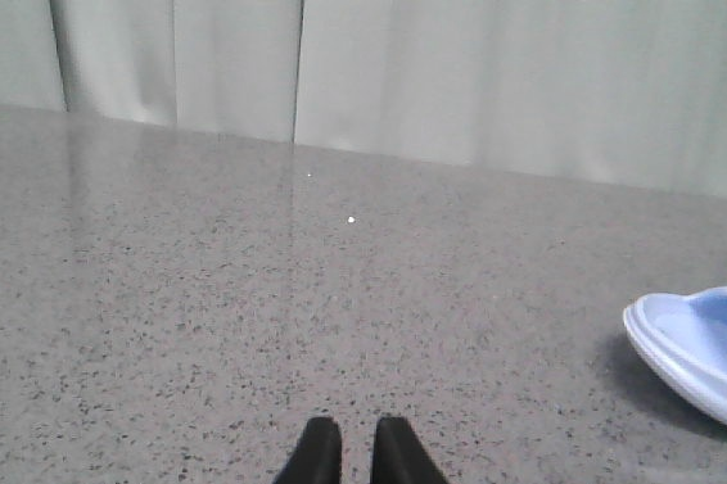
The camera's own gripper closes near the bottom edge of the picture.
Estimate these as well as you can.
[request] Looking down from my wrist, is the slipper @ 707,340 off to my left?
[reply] No.
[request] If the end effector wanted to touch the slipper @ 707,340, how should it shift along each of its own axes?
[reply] Right by 16.5cm; down by 5.9cm; forward by 17.1cm.
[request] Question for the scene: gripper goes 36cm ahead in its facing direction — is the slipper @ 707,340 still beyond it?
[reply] No.
